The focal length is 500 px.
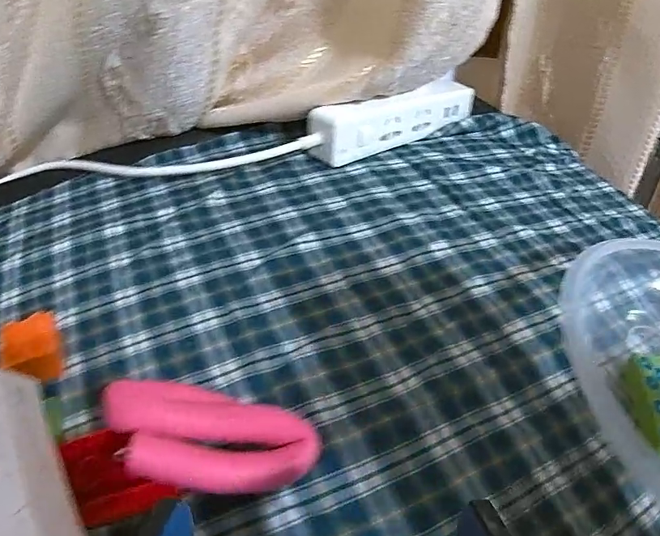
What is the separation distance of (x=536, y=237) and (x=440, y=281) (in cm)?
10.0

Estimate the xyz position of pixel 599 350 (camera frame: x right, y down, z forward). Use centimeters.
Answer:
(15.5, 4.1, 25.5)

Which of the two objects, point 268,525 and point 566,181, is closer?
point 268,525

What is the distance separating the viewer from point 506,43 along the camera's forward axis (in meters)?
0.503

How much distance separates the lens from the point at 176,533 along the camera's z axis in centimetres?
9.2

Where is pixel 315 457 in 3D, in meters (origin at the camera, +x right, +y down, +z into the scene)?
(-0.005, 0.072, 0.179)

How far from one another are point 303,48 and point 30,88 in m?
0.235

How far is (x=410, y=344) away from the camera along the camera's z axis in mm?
250

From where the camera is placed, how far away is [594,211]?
0.380 meters

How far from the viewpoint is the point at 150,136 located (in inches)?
16.07

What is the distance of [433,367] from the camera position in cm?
23.6

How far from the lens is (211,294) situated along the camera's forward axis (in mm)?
275

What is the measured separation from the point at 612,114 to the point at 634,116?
0.090 feet

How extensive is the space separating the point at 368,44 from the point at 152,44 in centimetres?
16.8

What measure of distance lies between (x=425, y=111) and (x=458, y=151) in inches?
1.86

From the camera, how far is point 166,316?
0.259 metres

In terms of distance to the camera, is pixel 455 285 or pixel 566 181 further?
pixel 566 181

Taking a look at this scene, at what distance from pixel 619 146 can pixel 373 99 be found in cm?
33.3

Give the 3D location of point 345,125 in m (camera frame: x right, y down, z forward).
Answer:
(0.012, -0.113, 0.382)

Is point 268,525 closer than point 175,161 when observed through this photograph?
Yes

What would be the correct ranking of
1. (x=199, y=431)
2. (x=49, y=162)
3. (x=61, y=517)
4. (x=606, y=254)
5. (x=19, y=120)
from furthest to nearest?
1. (x=49, y=162)
2. (x=19, y=120)
3. (x=606, y=254)
4. (x=199, y=431)
5. (x=61, y=517)

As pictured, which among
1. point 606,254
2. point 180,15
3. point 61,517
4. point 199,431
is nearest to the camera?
point 61,517

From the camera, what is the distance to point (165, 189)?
36.8 cm
